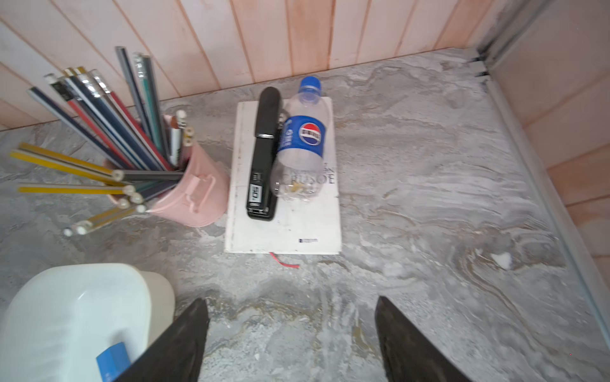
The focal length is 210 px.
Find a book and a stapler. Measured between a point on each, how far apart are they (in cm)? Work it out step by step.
Book: pixel (283, 228), depth ≈ 28.0 cm
Stapler: pixel (262, 155), depth ≈ 26.0 cm
Difference in the image plane ≈ 8.9 cm
Depth difference = 28.0 − 26.0 = 2.0 cm
Straight-line distance = √(difference in the image plane² + depth difference²) = √(8.9² + 2.0²) = 9.1 cm
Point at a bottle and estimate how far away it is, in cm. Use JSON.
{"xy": [302, 142], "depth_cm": 24.6}
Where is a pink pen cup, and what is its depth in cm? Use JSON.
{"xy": [198, 204], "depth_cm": 24.2}
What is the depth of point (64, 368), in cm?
25.8
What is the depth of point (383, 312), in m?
0.087
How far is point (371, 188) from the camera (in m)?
0.305
